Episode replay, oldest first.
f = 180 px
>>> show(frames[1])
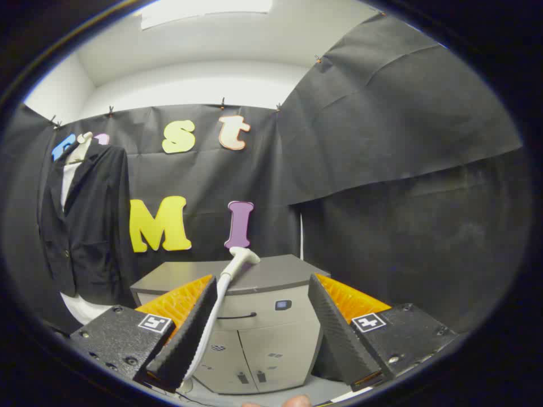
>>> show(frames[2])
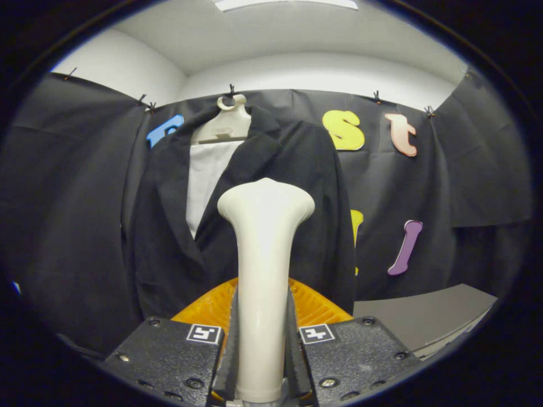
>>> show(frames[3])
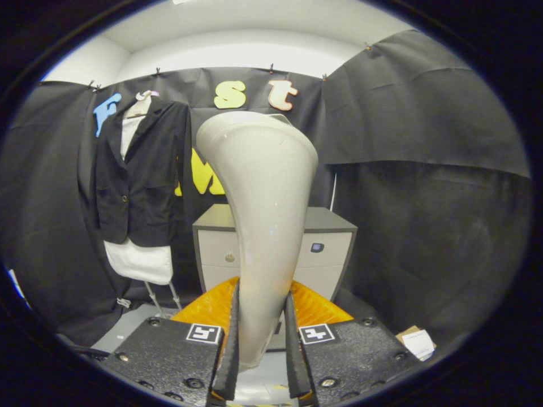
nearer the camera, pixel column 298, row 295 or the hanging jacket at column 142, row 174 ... Pixel column 298, row 295.
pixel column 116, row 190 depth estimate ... 49.0 centimeters.
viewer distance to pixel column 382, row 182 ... 67.5 centimeters.
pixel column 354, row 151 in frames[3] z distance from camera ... 75.7 centimeters.
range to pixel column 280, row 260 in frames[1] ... 63.7 centimeters.
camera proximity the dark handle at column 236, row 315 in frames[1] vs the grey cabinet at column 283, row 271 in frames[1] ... The dark handle.
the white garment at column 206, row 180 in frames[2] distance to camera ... 28.5 centimeters.
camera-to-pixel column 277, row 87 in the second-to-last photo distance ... 83.5 centimeters.
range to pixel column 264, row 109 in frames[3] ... 97.1 centimeters.
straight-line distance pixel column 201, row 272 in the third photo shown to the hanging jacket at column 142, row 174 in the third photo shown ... 45.3 centimeters.
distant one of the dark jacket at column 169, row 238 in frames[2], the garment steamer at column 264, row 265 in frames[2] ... The dark jacket.
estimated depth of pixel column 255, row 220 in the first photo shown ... 104.8 centimeters.
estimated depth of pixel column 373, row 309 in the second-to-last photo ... 34.3 centimeters.
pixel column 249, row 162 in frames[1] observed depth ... 103.7 centimeters.
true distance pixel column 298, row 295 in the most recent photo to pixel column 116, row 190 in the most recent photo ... 71.7 centimeters.
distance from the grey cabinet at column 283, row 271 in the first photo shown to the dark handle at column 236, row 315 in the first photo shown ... 20.7 centimeters.
